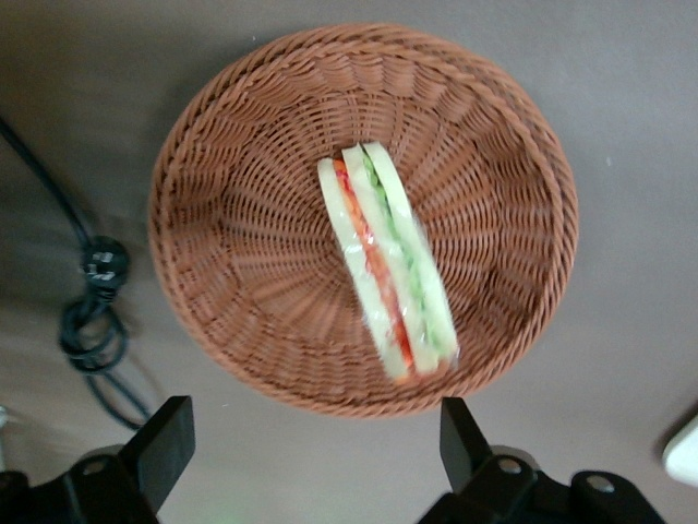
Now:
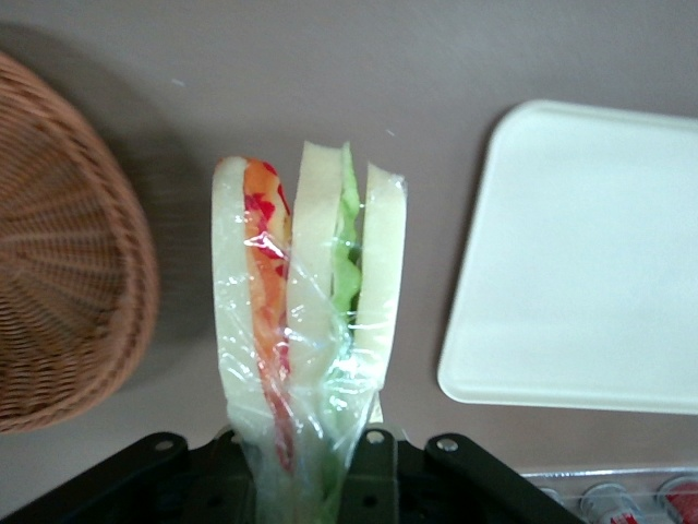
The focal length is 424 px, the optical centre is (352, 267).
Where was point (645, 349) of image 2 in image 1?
out of view
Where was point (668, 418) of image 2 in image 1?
out of view
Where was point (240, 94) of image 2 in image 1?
[656, 187]
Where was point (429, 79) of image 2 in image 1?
out of view
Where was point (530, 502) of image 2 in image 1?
on the gripper
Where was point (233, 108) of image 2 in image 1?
[643, 197]
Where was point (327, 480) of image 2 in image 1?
moved
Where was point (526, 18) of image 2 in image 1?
out of view
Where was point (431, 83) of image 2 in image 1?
out of view
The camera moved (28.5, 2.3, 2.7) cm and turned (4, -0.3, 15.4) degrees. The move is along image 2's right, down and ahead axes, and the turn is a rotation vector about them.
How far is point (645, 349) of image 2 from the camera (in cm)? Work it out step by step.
Same point in image 1: out of view, so can't triangulate
Depth: about 39.8 cm
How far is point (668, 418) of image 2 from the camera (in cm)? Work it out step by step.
Same point in image 1: out of view, so can't triangulate
Depth: about 43.4 cm
